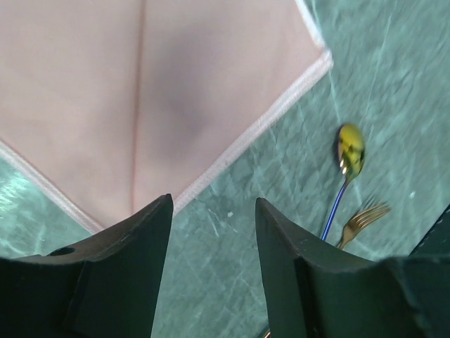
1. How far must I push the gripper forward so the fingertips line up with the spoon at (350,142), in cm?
roughly 11.4 cm
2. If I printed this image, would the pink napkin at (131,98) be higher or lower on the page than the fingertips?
higher
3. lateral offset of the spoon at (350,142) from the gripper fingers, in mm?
right: 129 mm
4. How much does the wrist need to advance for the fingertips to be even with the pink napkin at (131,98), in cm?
roughly 8.4 cm
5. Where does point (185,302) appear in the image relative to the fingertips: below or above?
below
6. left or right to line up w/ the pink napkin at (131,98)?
left
